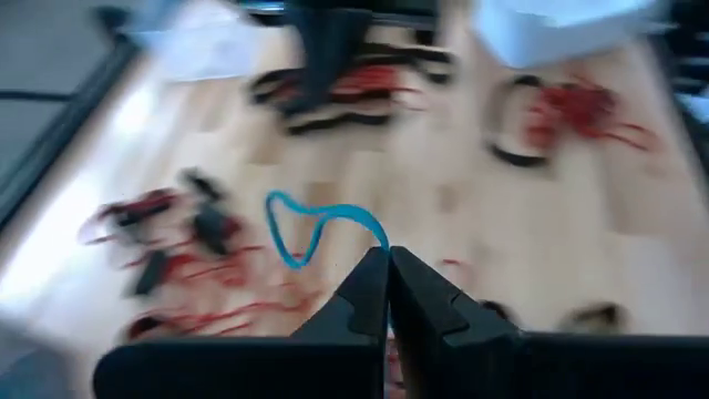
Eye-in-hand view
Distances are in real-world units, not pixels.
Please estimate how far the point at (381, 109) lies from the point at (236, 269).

25.5 centimeters

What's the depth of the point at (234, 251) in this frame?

35.6 centimeters

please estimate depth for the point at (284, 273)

34.2 centimeters

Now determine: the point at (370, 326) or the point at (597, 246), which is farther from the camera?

the point at (597, 246)

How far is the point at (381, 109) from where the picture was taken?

44.8 centimeters

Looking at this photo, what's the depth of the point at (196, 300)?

33.2 centimeters

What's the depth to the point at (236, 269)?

34.6 centimeters

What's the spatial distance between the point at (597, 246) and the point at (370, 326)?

35.2 centimeters

